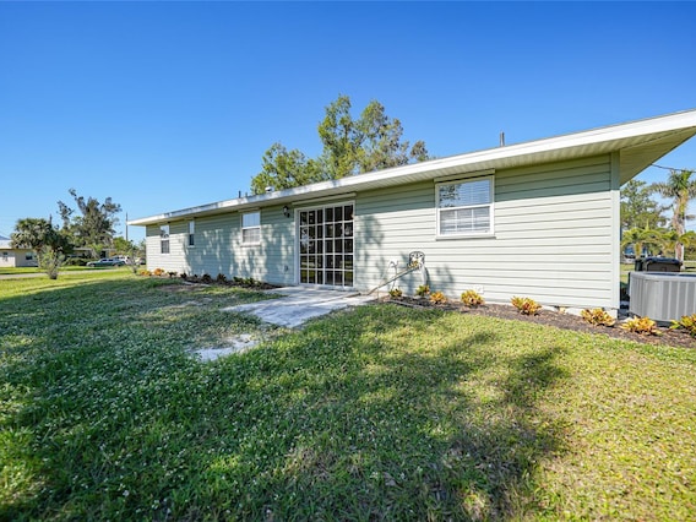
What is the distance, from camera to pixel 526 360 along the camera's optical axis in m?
3.01

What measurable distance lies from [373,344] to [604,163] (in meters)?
4.49

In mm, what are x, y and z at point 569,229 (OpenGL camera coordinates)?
(3507, 502, -4882)

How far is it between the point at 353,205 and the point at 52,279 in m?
13.4

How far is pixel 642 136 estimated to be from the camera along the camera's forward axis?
405 centimetres

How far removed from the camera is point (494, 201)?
5.43m

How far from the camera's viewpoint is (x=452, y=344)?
11.3 ft

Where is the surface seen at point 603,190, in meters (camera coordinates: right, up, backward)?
(3.83, 1.06, -4.64)

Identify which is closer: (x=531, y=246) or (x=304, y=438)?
(x=304, y=438)

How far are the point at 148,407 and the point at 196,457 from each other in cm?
71

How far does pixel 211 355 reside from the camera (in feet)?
9.98

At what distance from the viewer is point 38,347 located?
10.6 feet

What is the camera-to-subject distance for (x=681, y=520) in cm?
137

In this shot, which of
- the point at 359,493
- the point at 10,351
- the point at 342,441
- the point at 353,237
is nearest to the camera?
the point at 359,493

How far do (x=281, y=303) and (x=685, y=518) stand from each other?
518 centimetres

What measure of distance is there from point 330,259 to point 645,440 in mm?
6250

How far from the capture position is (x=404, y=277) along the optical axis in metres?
6.46

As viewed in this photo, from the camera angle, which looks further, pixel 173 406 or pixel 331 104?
pixel 331 104

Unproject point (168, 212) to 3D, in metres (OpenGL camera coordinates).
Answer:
(-6.80, 1.84, -11.06)

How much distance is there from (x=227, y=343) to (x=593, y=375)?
364 cm

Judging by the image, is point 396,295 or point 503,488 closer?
point 503,488

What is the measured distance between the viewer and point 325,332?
3.78 metres

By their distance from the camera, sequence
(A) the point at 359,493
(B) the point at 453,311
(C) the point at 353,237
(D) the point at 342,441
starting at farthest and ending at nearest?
(C) the point at 353,237 > (B) the point at 453,311 > (D) the point at 342,441 > (A) the point at 359,493
